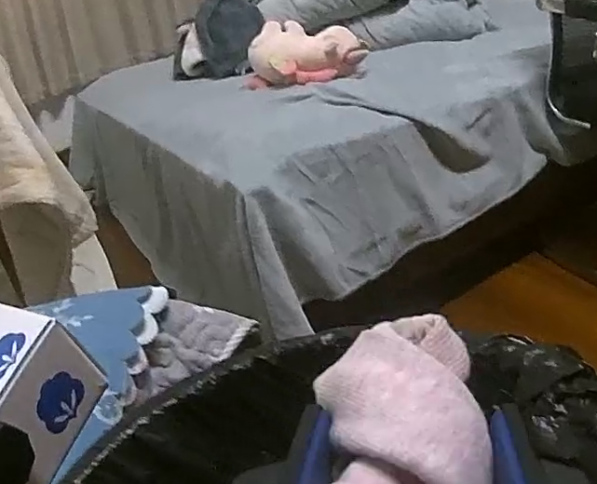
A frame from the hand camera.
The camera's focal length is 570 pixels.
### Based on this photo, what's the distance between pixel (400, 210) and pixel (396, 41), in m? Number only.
0.719

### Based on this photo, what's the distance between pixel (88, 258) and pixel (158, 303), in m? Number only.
1.436

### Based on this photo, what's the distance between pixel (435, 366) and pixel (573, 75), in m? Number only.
1.202

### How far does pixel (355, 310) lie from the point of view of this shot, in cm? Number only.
106.4

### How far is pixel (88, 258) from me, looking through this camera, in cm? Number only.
183.5

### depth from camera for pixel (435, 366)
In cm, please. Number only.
11.1

